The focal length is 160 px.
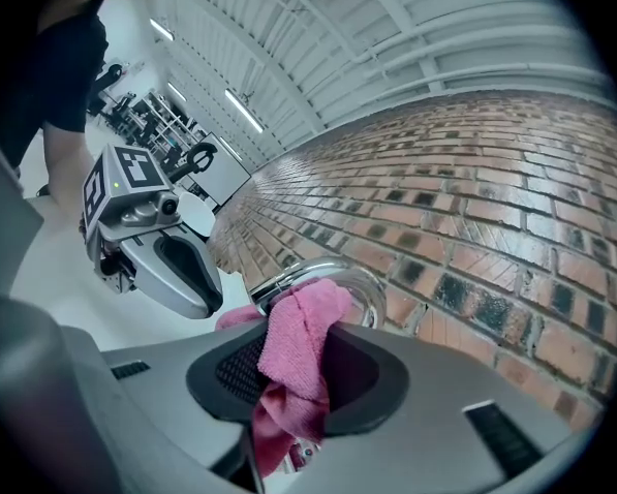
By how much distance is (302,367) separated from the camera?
0.076 metres

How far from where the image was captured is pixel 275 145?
3563 mm

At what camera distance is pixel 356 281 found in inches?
4.64

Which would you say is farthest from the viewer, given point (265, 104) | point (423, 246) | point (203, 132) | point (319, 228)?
point (203, 132)

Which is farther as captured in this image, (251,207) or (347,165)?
(251,207)

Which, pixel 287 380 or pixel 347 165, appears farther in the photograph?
pixel 347 165

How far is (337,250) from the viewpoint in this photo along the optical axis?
1.232ft

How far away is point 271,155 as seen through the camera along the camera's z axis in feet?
13.594

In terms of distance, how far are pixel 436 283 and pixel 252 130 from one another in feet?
16.166

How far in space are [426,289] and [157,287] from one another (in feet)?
1.082

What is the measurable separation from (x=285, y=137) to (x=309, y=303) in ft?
12.890

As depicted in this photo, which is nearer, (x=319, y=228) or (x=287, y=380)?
(x=287, y=380)

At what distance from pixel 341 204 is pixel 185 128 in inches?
225.62

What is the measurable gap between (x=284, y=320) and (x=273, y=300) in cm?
2.2

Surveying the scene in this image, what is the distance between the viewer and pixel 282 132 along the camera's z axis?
2961 mm

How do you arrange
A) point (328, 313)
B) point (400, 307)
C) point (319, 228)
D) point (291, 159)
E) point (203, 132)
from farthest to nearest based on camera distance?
point (203, 132), point (291, 159), point (319, 228), point (400, 307), point (328, 313)

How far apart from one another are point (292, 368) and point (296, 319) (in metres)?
0.027

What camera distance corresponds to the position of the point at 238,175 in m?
2.799

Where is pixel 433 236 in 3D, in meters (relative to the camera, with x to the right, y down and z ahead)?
(0.233, -0.019, 0.250)

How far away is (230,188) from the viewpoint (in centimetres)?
282.5

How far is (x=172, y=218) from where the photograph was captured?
143 millimetres

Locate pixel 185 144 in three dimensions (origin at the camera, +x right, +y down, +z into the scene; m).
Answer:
(-3.666, -3.100, 3.368)

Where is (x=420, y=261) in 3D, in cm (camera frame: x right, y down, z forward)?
(19.4, 2.7, 24.1)
